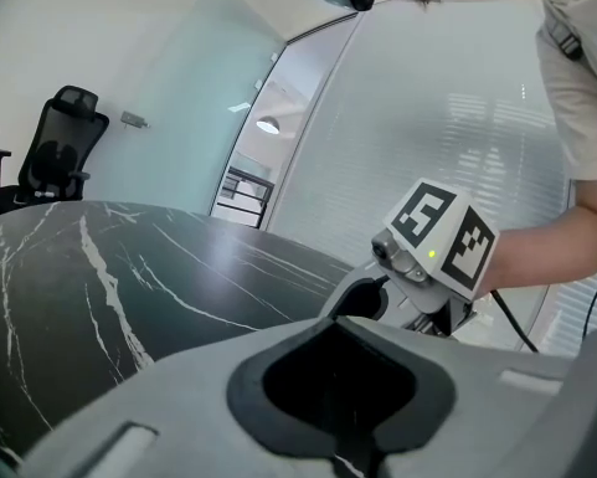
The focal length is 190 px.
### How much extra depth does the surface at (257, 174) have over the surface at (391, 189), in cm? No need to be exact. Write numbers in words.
one hundred sixty-three centimetres

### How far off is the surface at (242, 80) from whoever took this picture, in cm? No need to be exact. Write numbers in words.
one hundred thirty-four centimetres

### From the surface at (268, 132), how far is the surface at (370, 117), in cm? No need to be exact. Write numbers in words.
one hundred ninety-three centimetres

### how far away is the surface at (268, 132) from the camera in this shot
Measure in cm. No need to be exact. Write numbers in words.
two hundred twenty-four centimetres

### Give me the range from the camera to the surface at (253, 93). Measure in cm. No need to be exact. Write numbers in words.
one hundred forty-seven centimetres

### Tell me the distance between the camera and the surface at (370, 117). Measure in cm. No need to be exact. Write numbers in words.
sixty-five centimetres

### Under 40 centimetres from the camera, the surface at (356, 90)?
nope

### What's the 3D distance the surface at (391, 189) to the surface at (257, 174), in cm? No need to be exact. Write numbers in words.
one hundred ninety-two centimetres

